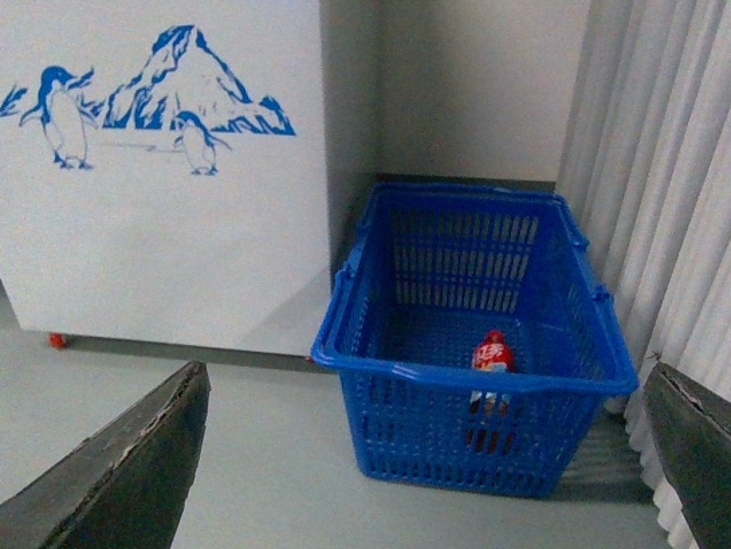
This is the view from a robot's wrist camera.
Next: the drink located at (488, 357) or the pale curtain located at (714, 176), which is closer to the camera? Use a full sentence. Looking at the drink located at (488, 357) and the pale curtain located at (714, 176), what sits nearer the lens is the pale curtain.
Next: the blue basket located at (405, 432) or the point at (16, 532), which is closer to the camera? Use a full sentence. Looking at the blue basket located at (405, 432) and the point at (16, 532), what sits nearer the lens is the point at (16, 532).
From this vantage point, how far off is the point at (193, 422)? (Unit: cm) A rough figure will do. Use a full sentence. The point at (193, 422) sits 9 centimeters from the camera.
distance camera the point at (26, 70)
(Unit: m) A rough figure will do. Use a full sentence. Along the camera's viewing axis, the point at (26, 70) is 0.63 meters out.
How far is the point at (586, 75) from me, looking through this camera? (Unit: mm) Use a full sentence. In camera coordinates, the point at (586, 75) has a depth of 848 millimeters.
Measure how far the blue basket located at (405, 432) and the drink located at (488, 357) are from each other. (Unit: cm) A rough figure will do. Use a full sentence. A string stretched from the blue basket located at (405, 432) to the drink located at (488, 357) would measure 22 centimeters.
